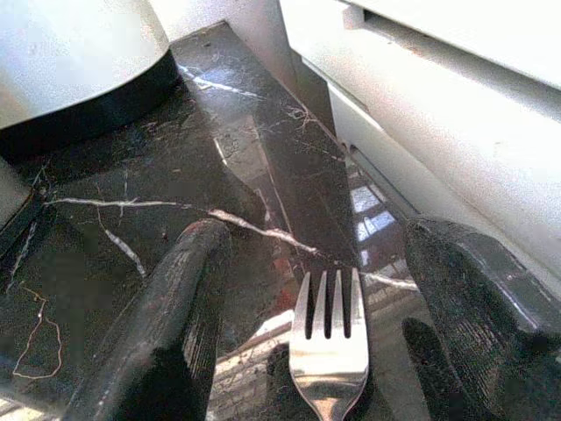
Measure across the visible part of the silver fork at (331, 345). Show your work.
Real size ≈ 2.5 cm
Edges: (289, 347), (367, 344)
Size in pixels = √((367 - 289)² + (347 - 344)²) = 78 px
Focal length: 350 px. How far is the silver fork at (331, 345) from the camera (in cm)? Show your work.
Distance = focal length · real size / size in pixels = 350 · 2.5 / 78 = 11.2 cm
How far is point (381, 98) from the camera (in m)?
0.23
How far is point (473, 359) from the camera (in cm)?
7.1
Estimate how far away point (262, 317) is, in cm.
13.6
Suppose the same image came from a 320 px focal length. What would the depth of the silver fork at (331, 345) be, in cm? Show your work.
Distance = focal length · real size / size in pixels = 320 · 2.5 / 78 = 10.3 cm
